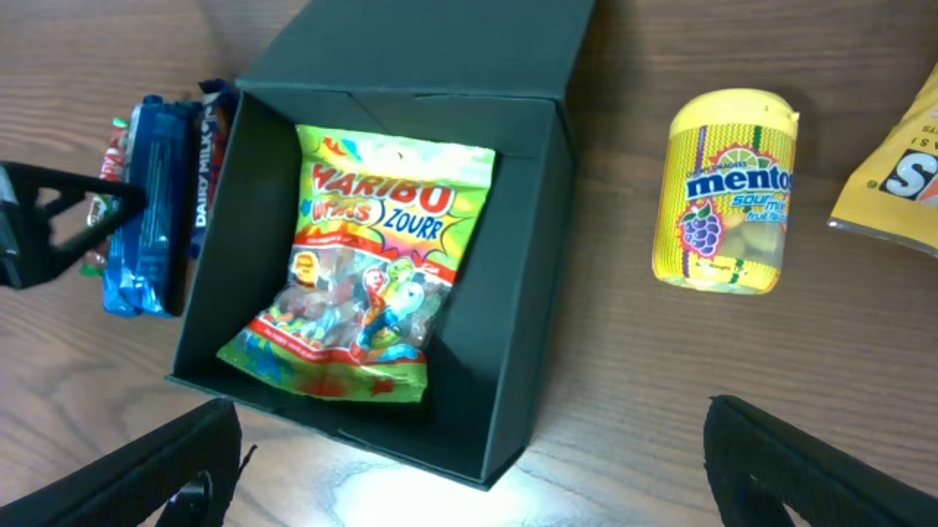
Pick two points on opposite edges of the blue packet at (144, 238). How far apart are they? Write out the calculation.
True span ≈ 17.0 cm
Edges: (134, 315), (164, 103)
Span in the image = √((164 - 134)² + (315 - 103)²) = 214 px
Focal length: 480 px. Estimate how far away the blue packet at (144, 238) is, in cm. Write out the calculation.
Depth = focal length × true span / span in the image = 480 × 17.0 / 214 = 38.1 cm
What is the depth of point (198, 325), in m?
0.284
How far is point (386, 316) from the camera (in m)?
0.303
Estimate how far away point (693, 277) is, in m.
0.217
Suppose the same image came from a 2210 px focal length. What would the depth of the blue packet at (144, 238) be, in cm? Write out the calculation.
Depth = focal length × true span / span in the image = 2210 × 17.0 / 214 = 175.6 cm
